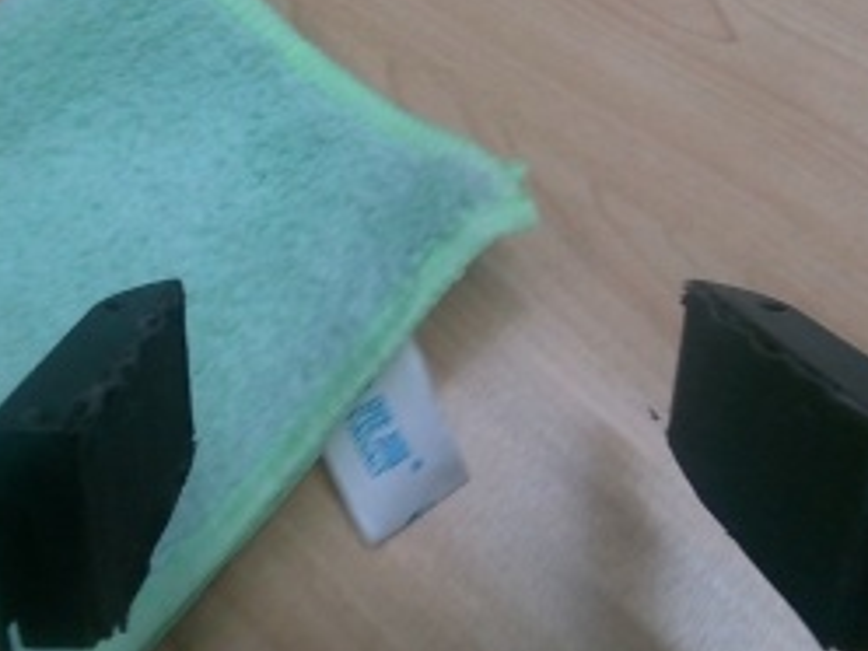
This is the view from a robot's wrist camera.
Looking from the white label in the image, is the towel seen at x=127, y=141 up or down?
Up
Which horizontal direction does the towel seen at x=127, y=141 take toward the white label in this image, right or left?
Right
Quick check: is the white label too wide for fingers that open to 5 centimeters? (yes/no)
No
